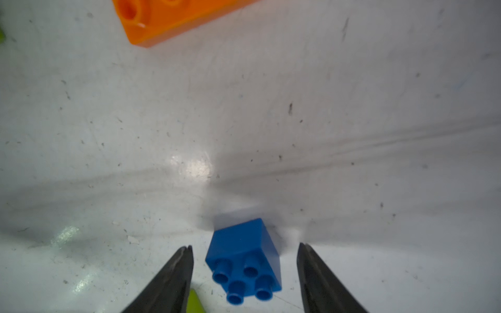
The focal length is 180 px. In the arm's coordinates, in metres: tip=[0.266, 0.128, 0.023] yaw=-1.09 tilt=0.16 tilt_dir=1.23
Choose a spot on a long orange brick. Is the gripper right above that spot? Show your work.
Long orange brick: pixel (173, 19)
Going straight down, the gripper lands at: (245, 256)
Error right in the picture: about -0.026 m
Error up in the picture: about 0.102 m
Picture right, in the arm's axes = (cos(yaw), sin(yaw)) = (cos(-1.09), sin(-1.09)) = (0.462, -0.887)
Picture up, in the arm's axes = (-sin(yaw), cos(yaw)) = (0.887, 0.462)
Move = error right * picture right + error up * picture up = -0.026 * (0.462, -0.887) + 0.102 * (0.887, 0.462) = (0.078, 0.070) m
Goal = tip + move = (0.266, 0.128) + (0.078, 0.070) = (0.344, 0.198) m
Length of the move = sqrt(0.078^2 + 0.070^2) = 0.105 m
Lined up (within 0.02 m)? 0.105 >= 0.02, so no
